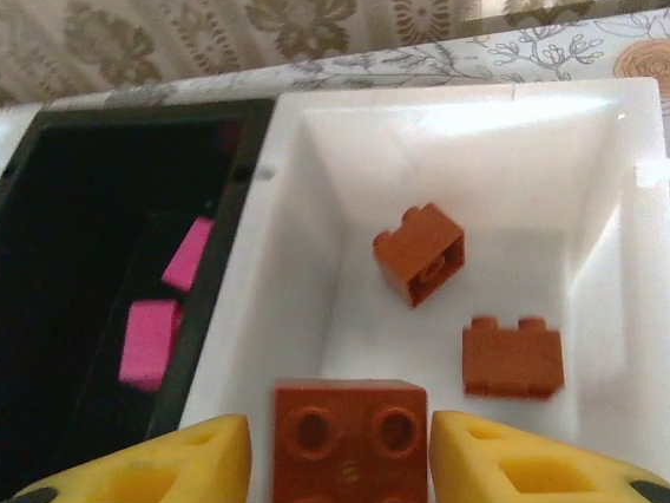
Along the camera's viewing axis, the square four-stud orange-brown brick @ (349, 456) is 0.083 metres out.
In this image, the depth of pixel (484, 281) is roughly 0.197 metres.
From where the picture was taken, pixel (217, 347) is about 0.130 metres away.
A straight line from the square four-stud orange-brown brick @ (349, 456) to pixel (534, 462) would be 0.032 metres long.
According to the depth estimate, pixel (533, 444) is 0.074 metres from the camera.
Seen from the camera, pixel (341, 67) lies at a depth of 0.282 metres.
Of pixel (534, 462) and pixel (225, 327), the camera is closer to pixel (534, 462).
